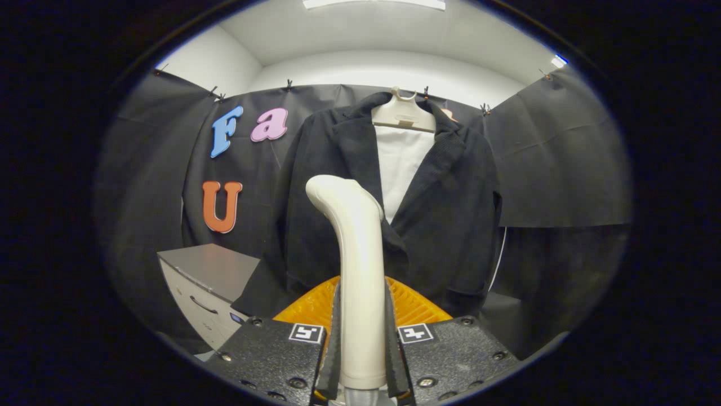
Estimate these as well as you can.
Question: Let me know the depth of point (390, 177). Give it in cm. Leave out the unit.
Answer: 30.0

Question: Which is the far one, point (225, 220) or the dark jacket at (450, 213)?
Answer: point (225, 220)

